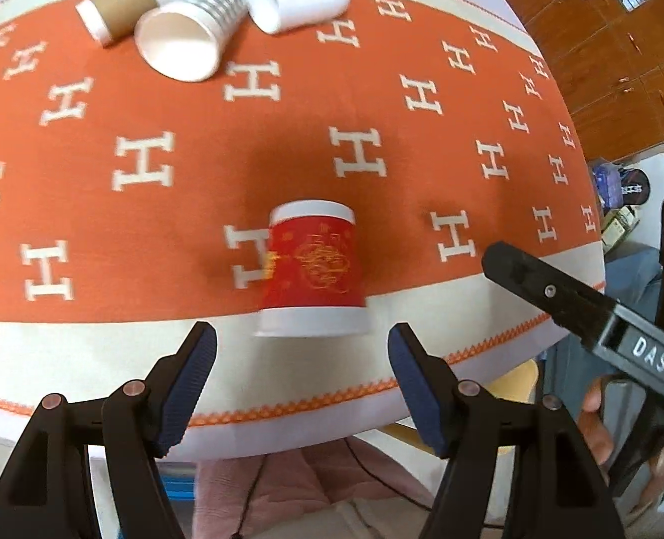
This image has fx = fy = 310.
Input: Can you tell how far the red paper cup @ x=314, y=269 is from the camera in centimetres? No need to be exact.
Output: 17 cm.
Input: Find the distance between point x=160, y=34 and the camera. (in centimetres) No need to be exact.
Output: 16 cm.
Input: Distance of point x=327, y=140 from the lens in centimetres? No need to be exact.
Output: 24 cm.
Input: Distance, the red paper cup @ x=314, y=269 to point x=152, y=304 in centimetres? No need to be exact.
Output: 12 cm.
Input: Which is at less depth: point x=152, y=304 or point x=464, y=97?
Output: Point x=152, y=304.
Input: Tell me the distance from the viewpoint to point x=552, y=220. (in centimetres) No need to be exact.
Output: 34 cm.
Input: Determine whether point x=263, y=494 or point x=404, y=281 is closer to the camera.
Output: Point x=404, y=281.
